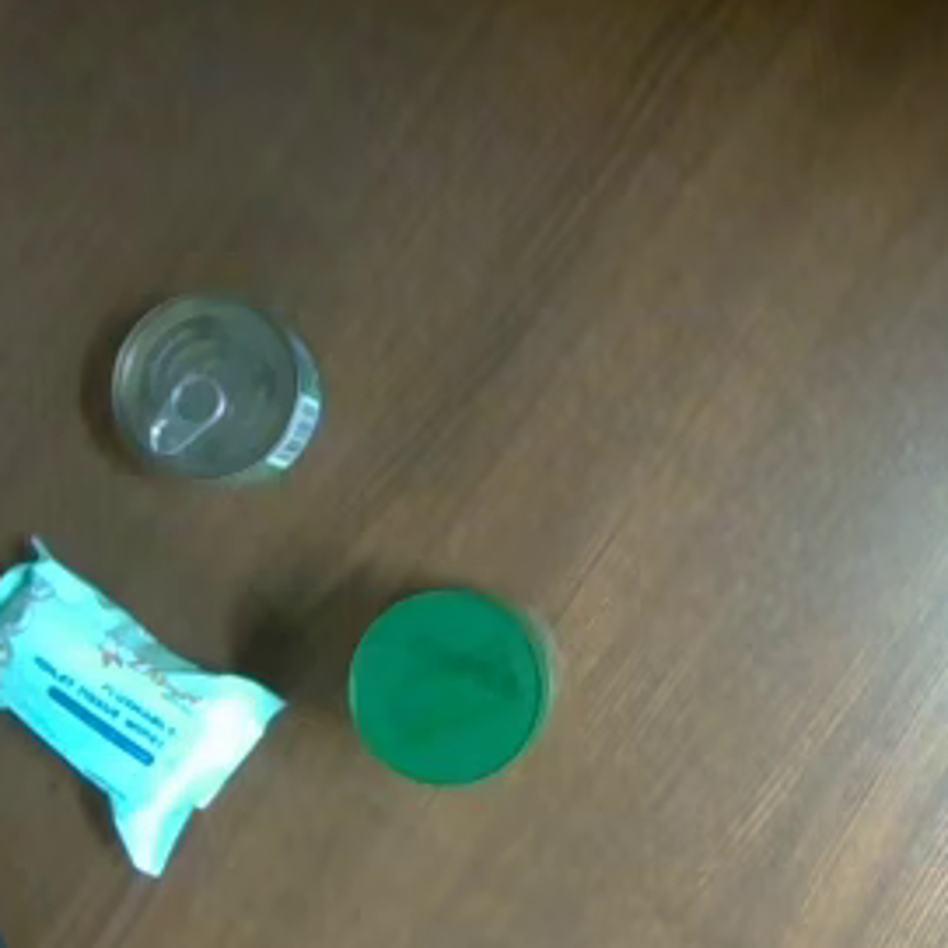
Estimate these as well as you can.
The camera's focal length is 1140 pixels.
Question: Is the tin can at (215, 383)'s width under 0.032 m?
(a) No
(b) Yes
Answer: a

Question: How long would a straight line from the tin can at (215, 383) to the packet at (152, 722) be?
(a) 0.13 m
(b) 0.23 m
Answer: a

